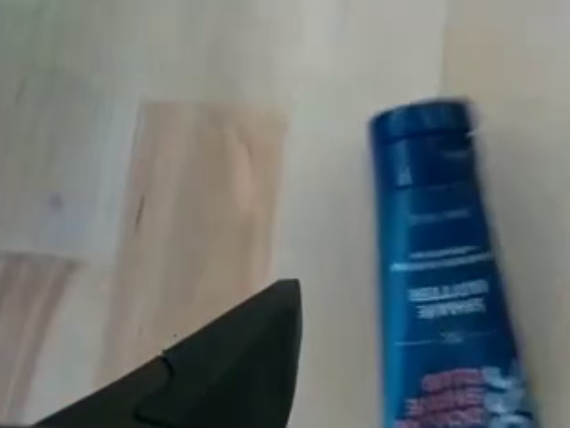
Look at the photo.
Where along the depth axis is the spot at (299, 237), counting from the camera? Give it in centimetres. 18.9
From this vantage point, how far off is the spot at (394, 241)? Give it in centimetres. 16.0
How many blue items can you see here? There is one blue item.
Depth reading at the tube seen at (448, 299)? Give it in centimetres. 15.5
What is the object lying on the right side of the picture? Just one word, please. Tube
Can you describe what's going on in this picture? A blue tube with pale and pinkish printing lies on a light wooden surface made of joined planks. A black gripper finger reaches in from the bottom of the view. The picture is a bit blurry, so the lettering is hard to read.
